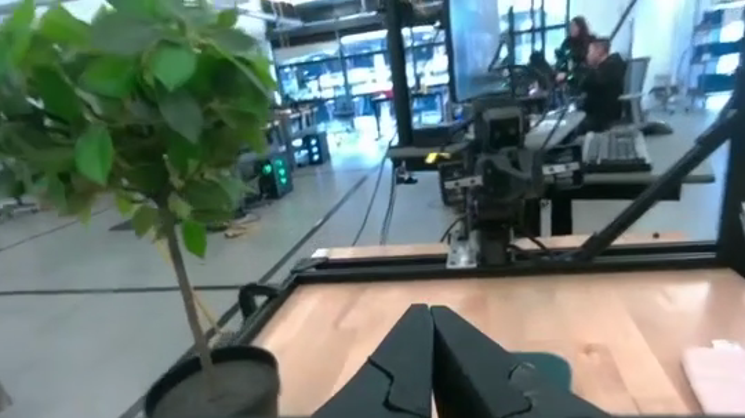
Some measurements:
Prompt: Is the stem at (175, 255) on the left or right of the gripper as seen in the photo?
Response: left

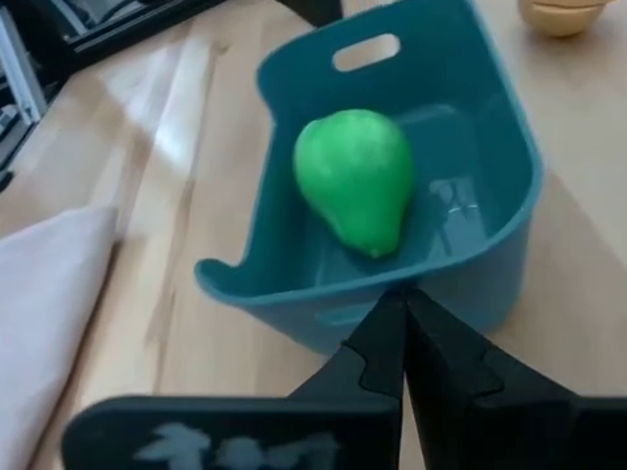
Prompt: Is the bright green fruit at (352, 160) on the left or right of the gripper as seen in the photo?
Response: left

